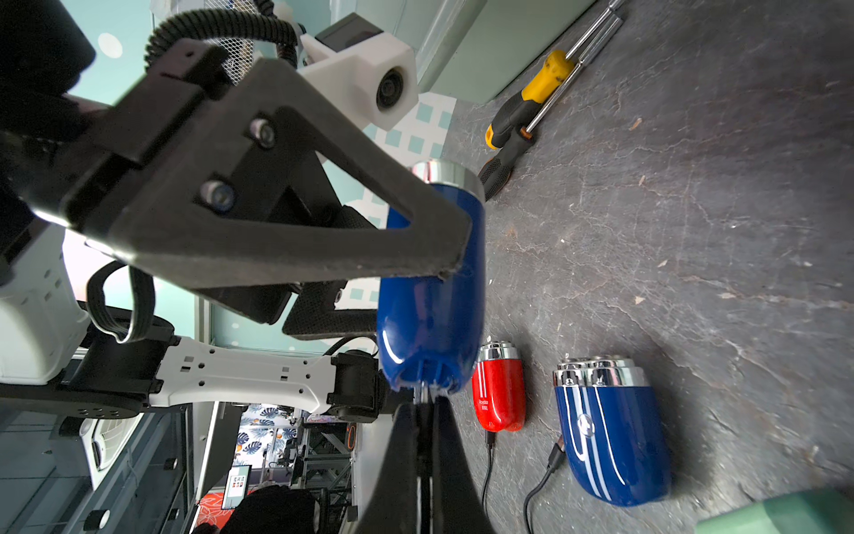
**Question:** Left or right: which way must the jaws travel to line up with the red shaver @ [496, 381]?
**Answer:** Right!

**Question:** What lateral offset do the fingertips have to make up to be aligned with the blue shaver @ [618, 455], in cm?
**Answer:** 10.4 centimetres right or so.

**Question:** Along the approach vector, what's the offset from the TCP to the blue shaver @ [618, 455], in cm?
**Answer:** Something like 3.6 centimetres.

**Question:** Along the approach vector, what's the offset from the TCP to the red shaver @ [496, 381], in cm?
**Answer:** 12.7 centimetres ahead.

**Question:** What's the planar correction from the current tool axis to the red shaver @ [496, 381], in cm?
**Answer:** Move 6.5 centimetres right and 11.8 centimetres down.

